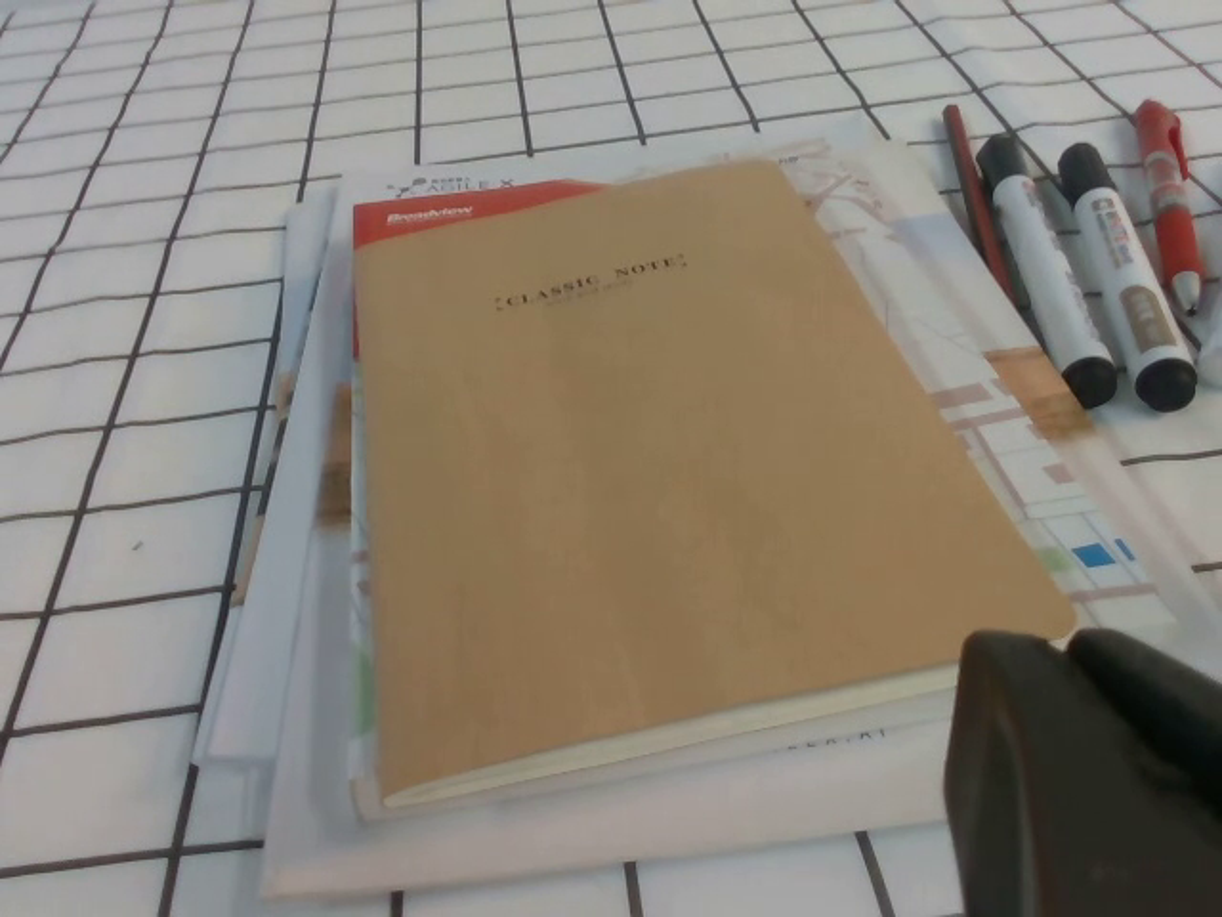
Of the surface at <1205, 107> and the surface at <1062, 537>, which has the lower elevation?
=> the surface at <1205, 107>
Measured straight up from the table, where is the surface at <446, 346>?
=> about 34 millimetres
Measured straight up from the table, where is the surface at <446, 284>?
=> about 34 millimetres
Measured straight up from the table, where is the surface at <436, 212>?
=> about 27 millimetres
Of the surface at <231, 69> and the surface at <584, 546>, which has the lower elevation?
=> the surface at <231, 69>
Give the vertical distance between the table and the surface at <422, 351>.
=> about 33 millimetres
